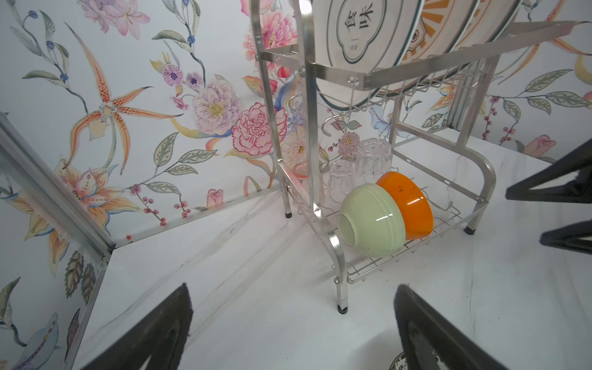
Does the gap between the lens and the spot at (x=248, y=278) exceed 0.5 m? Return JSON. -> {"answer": false}
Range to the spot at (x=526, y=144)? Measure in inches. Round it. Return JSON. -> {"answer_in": 26}
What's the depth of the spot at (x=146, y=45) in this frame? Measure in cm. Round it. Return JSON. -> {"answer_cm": 39}
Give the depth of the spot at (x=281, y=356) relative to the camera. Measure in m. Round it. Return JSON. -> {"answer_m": 0.30}
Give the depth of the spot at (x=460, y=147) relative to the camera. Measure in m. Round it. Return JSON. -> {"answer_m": 0.39}
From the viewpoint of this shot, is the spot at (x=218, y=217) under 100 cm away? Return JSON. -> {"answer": true}
